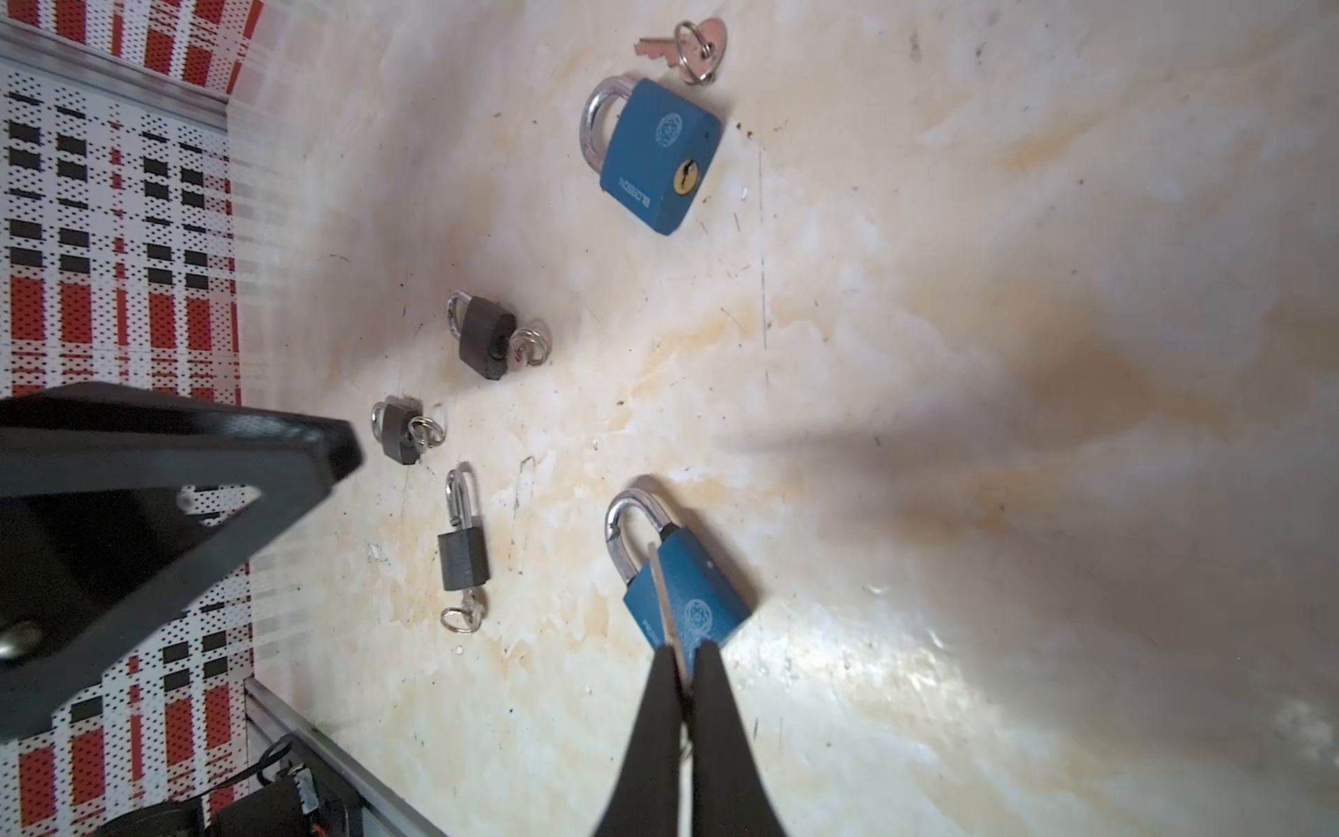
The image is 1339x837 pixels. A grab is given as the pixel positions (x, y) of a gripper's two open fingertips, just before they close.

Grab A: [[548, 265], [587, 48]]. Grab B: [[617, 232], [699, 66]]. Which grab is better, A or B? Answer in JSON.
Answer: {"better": "B", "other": "misses"}

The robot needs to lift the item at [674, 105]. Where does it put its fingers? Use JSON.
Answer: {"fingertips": [[623, 246], [716, 67]]}

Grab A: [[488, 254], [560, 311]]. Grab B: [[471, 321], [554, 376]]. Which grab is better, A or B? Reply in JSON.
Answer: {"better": "B", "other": "misses"}

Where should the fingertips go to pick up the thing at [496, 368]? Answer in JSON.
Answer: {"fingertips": [[487, 395], [510, 282]]}

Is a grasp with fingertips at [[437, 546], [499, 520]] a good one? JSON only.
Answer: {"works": true}

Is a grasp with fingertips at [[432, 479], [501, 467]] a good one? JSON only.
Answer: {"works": false, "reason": "slips"}

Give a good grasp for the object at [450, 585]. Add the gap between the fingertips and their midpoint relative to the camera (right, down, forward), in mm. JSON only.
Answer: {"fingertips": [[452, 462], [487, 638]], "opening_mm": 90, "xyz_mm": [-113, 69, 253]}

